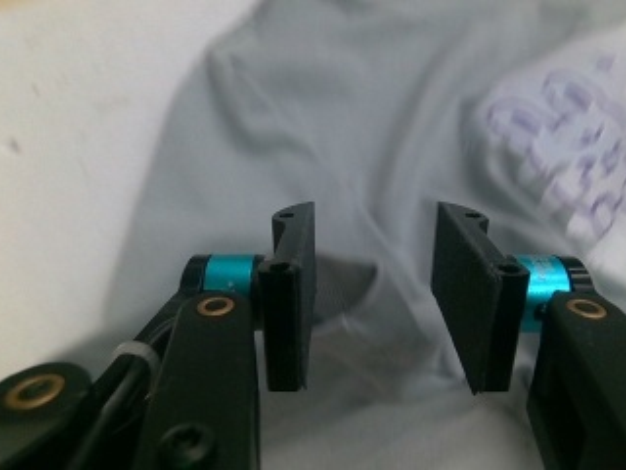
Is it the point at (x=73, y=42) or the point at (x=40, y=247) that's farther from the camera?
point at (x=73, y=42)
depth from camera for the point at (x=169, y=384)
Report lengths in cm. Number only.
5.7
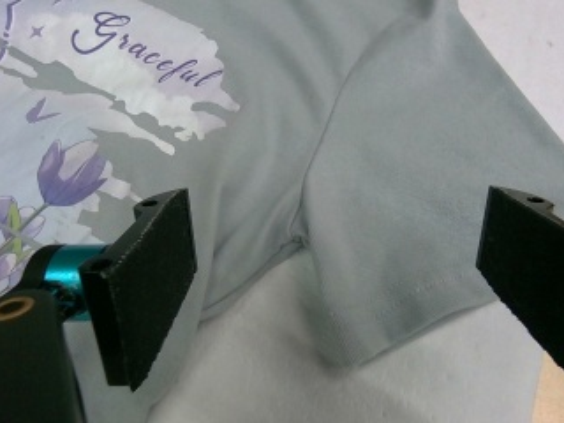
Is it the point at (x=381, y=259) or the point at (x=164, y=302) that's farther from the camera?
point at (x=381, y=259)
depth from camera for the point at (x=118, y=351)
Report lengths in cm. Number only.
7.1
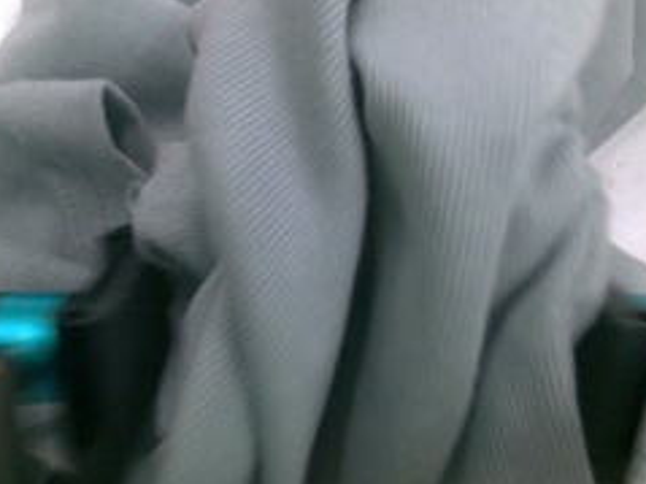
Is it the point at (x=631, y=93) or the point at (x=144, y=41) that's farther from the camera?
point at (x=631, y=93)
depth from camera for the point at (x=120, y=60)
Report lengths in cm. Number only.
11.7
